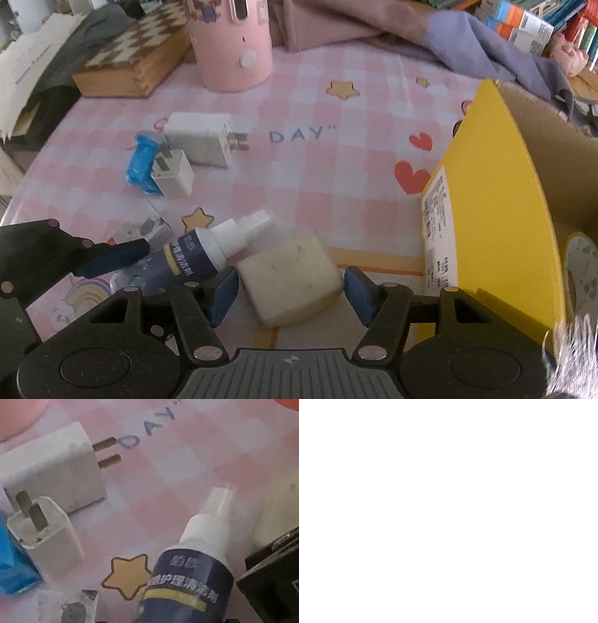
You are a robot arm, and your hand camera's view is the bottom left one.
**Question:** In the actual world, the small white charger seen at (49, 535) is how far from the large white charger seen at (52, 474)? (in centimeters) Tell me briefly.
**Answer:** roughly 3.5 cm

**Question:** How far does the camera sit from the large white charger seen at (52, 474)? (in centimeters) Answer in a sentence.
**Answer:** I'd say 20.7 cm.

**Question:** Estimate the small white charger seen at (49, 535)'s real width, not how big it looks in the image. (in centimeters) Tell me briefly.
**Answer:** Around 2.7 cm, I'd say.

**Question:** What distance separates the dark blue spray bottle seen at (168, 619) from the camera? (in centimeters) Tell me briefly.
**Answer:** 14.9 cm, roughly.

